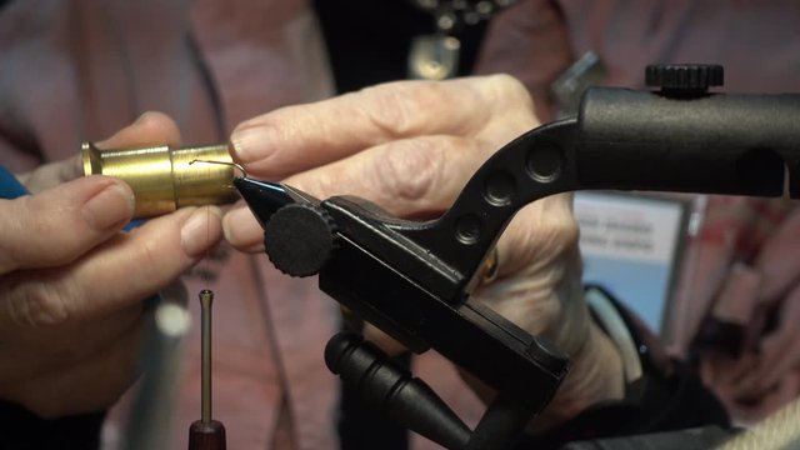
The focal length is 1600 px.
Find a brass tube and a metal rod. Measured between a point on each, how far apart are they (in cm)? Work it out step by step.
Brass tube: pixel (166, 175), depth ≈ 47.2 cm
Metal rod: pixel (205, 354), depth ≈ 49.6 cm
Difference across the image ≈ 5.5 cm
Depth difference = 49.6 - 47.2 = 2.4 cm
Straight-line distance = sqrt(difference across the image^2 + depth difference^2) = sqrt(5.5^2 + 2.4^2) = 6.0 cm
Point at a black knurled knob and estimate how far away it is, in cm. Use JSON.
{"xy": [684, 76], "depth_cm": 37.3}
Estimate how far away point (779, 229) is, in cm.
69.6
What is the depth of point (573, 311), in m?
0.57
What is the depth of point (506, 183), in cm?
39.5
